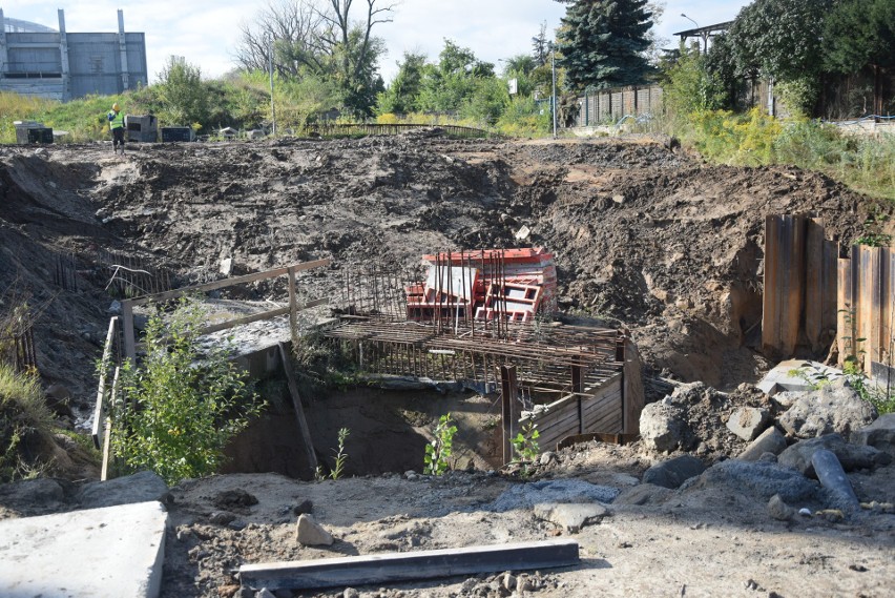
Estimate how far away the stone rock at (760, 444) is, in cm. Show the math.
Endpoints: (742, 461), (779, 429)
Real size ≈ 33.1 cm
Size in the image = √((779 − 742)² + (461 − 429)²) = 49 px
Focal length ≈ 880 px
Distance = focal length × real size / size in the image = 880 × 33.1 / 49 = 594.4 cm
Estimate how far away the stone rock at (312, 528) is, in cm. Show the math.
Endpoints: (299, 515), (331, 546)
Real size ≈ 21.9 cm
Size in the image = √((331 − 299)² + (546 − 515)²) = 45 px
Distance = focal length × real size / size in the image = 880 × 21.9 / 45 = 428.3 cm
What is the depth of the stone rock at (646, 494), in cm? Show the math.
Endpoints: (617, 496), (671, 496)
Real size ≈ 30.8 cm
Size in the image = 671 − 617 = 54 px
Distance = focal length × real size / size in the image = 880 × 30.8 / 54 = 501.9 cm
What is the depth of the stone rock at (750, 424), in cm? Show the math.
Endpoints: (726, 422), (768, 422)
Real size ≈ 30.9 cm
Size in the image = 768 − 726 = 42 px
Distance = focal length × real size / size in the image = 880 × 30.9 / 42 = 647.4 cm
